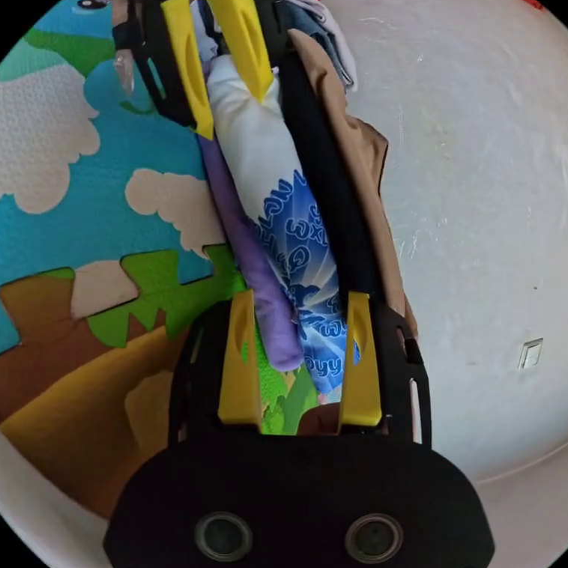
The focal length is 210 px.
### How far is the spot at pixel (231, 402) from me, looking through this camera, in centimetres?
6.3

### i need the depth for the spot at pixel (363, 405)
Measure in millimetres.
59

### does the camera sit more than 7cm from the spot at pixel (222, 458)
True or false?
False

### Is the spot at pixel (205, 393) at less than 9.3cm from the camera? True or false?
True

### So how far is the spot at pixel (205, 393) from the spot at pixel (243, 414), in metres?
0.016

